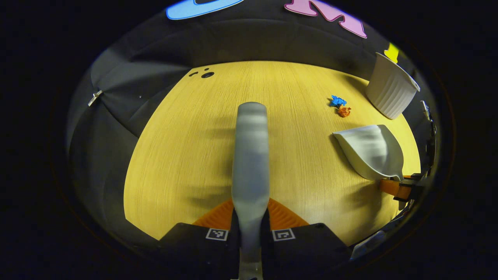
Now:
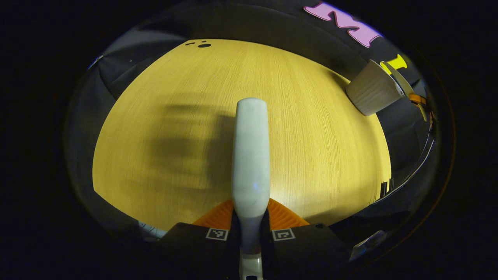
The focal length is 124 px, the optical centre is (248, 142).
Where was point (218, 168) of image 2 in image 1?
hidden
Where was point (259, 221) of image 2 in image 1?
on the gripper
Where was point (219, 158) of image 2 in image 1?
hidden
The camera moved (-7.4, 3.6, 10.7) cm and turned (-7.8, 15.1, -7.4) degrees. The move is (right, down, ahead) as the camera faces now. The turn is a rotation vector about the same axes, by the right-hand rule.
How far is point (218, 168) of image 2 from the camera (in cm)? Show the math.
Same point in image 1: hidden, so can't triangulate
Estimated depth ≈ 18.4 cm
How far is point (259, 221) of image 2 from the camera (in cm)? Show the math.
Same point in image 1: it moves with the camera, so can't triangulate
Estimated depth ≈ 9.5 cm
